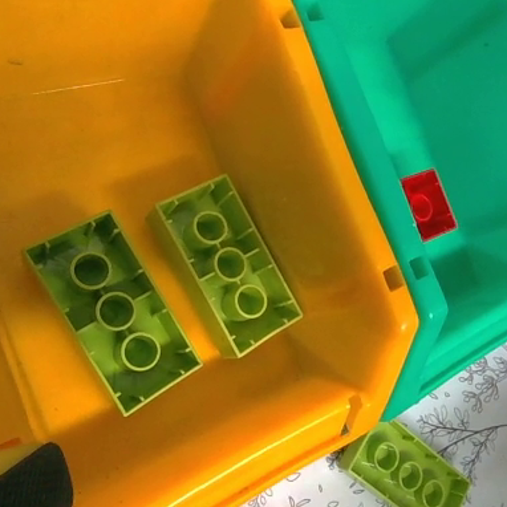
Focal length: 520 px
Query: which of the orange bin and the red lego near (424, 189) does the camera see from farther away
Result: the red lego
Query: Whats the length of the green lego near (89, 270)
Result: 63 mm
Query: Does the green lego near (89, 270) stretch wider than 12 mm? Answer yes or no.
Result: yes
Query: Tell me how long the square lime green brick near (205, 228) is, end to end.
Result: 63 mm
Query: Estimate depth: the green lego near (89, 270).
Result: 175 mm
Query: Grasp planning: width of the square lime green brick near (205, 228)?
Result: 33 mm
